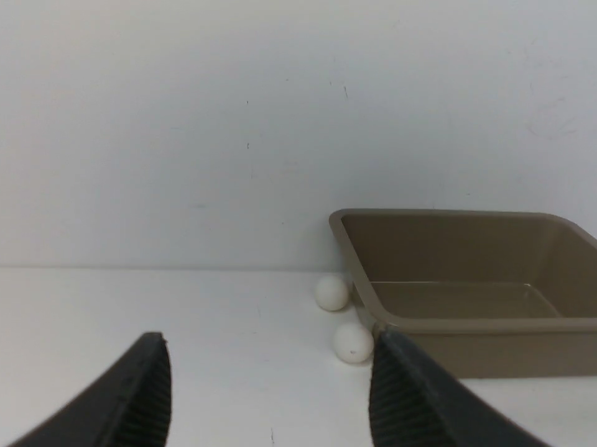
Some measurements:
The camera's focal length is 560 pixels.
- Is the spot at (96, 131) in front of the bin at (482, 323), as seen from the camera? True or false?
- False
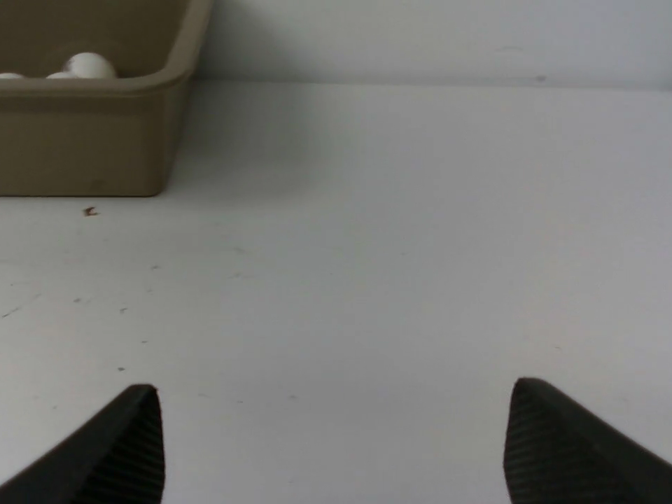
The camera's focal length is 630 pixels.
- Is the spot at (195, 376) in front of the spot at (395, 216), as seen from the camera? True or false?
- True
